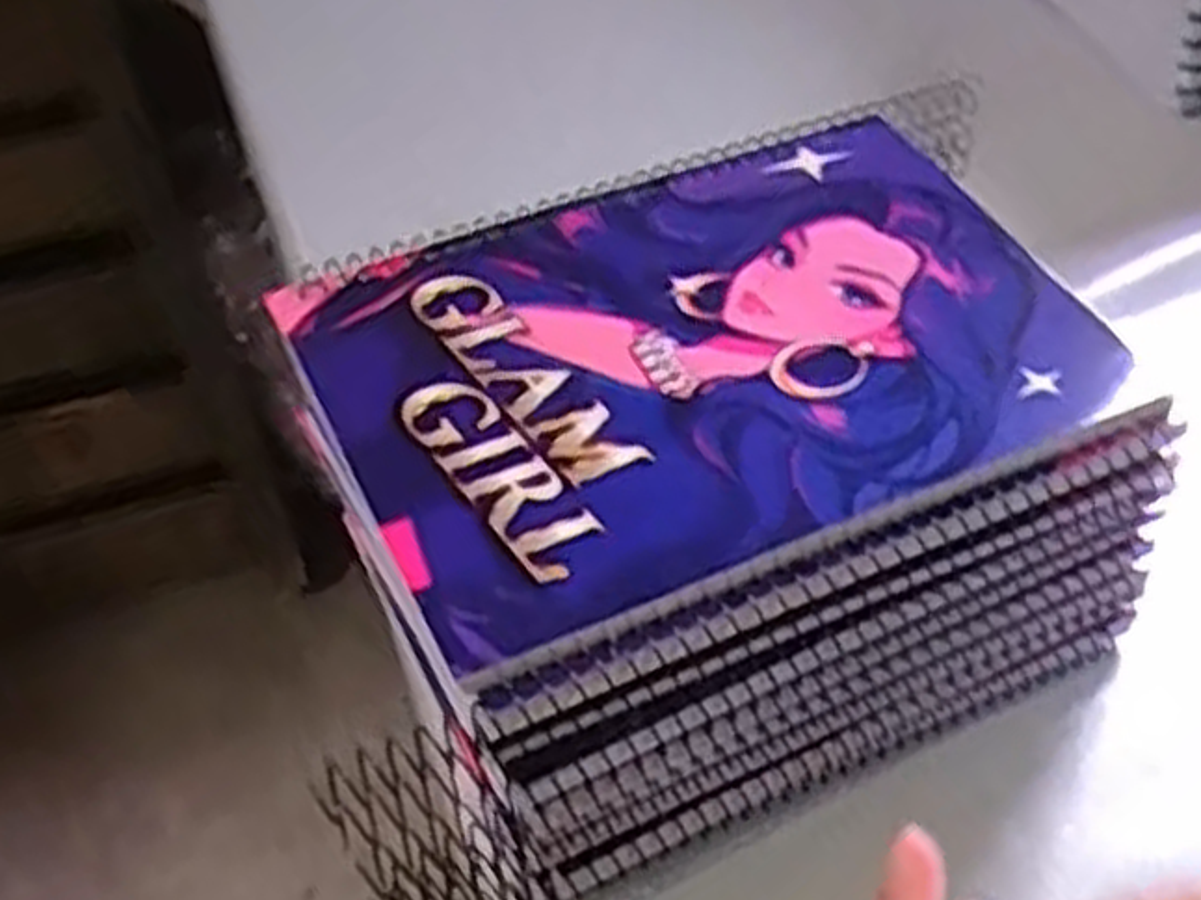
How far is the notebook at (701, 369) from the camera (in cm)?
37.2
